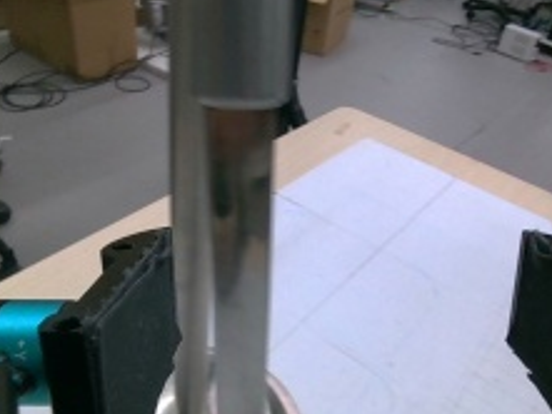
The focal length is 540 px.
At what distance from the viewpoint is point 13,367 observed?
0.246 feet

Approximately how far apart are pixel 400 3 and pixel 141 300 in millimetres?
3976

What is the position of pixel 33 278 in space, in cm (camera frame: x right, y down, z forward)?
(-20.2, 6.0, 45.5)

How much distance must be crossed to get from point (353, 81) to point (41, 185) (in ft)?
4.89

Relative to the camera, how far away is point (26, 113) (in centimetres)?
191.2

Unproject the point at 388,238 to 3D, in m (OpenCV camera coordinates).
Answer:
(0.114, 0.032, 0.543)

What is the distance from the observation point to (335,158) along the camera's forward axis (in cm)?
65.9

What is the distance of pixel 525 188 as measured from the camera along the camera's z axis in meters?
0.69

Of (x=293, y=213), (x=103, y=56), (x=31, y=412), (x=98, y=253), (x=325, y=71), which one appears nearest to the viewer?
(x=31, y=412)

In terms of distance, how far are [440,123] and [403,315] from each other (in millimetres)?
1964

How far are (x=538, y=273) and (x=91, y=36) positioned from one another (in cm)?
223.7

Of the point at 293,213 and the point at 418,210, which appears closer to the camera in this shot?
the point at 293,213

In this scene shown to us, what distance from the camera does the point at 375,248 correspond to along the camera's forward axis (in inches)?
20.79

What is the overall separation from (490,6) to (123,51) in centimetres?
253.9

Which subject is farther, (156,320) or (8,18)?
(8,18)

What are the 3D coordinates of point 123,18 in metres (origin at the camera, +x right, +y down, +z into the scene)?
(-0.590, -0.730, 2.170)

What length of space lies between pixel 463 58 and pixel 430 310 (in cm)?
281.5

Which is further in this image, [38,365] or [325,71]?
[325,71]

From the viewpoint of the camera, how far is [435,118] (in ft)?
7.56

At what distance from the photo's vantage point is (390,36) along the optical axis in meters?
3.12

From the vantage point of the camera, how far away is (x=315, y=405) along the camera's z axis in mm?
375

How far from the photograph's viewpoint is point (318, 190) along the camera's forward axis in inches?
23.51

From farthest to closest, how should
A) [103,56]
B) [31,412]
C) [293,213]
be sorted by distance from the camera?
[103,56]
[293,213]
[31,412]
